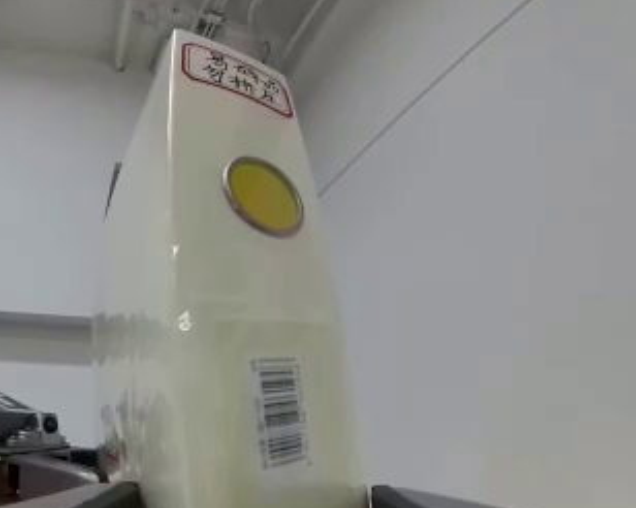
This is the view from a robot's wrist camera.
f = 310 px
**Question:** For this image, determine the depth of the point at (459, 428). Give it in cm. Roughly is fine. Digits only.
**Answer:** 77

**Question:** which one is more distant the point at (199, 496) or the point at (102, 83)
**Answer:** point at (102, 83)

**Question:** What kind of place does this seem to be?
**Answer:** It is an indoor room with plain whitish walls and exposed pipes along the ceiling.

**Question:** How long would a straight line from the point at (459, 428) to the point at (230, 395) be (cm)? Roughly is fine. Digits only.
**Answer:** 92

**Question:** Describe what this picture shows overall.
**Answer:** A tall, pale, glossy box is seen from below, between the dark tips of a gripper at the bottom edge. It has a red-bordered label with Chinese characters near the top, a round yellow spot with a silvery rim, and a barcode lower down. Behind it are plain light walls, a ceiling with pipes, and some equipment at the lower left.

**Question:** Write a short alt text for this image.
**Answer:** A tall pale box with a round yellow emblem and a barcode, viewed from a low angle at a gripper.

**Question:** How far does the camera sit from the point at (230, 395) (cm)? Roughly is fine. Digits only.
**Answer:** 8

